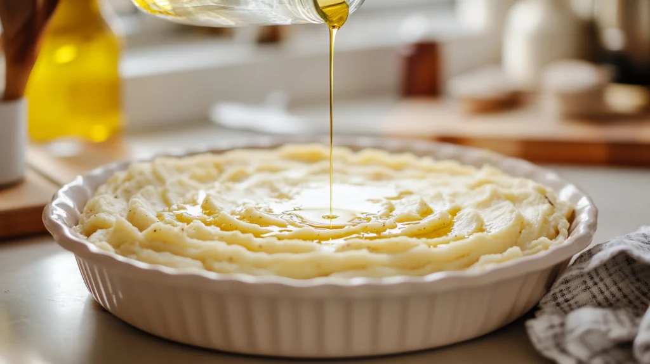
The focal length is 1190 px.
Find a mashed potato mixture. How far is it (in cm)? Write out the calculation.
Position in the image: (302, 226)
Edges: (84, 211), (567, 219)
Apparent span = sqrt((567 - 84)^2 + (219 - 211)^2) = 483 px
Real span: about 26.1 cm
Distance from the camera = focal length * real span / apparent span = 1190 * 26.1 / 483 = 64.3 cm
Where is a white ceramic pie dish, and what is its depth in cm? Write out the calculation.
Position in the image: (324, 297)
Edges: (86, 285), (590, 243)
Apparent span = sqrt((590 - 86)^2 + (285 - 243)^2) = 506 px
Real span: about 23.5 cm
Distance from the camera = focal length * real span / apparent span = 1190 * 23.5 / 506 = 55.3 cm
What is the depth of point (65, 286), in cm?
65.9
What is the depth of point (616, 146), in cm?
91.6
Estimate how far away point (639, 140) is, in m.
0.91
